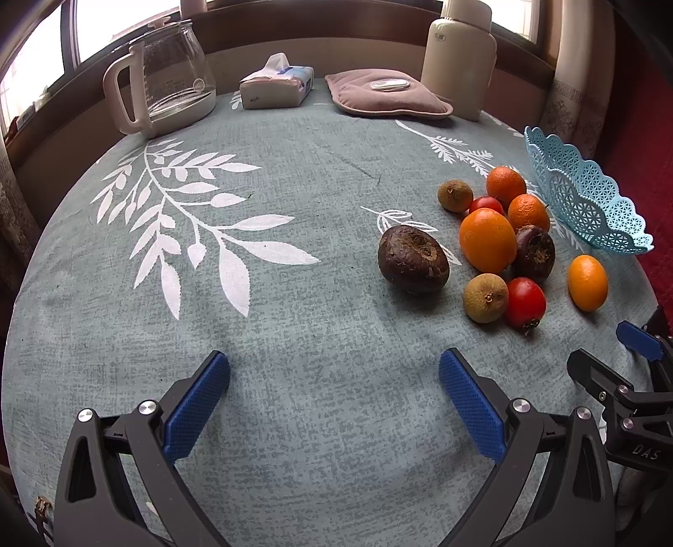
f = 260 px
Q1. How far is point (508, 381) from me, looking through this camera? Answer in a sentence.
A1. It's roughly 104mm from the lens.

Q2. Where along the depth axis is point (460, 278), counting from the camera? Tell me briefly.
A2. About 147mm from the camera.

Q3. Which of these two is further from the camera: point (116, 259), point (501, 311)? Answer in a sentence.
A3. Point (116, 259) is the farther one.

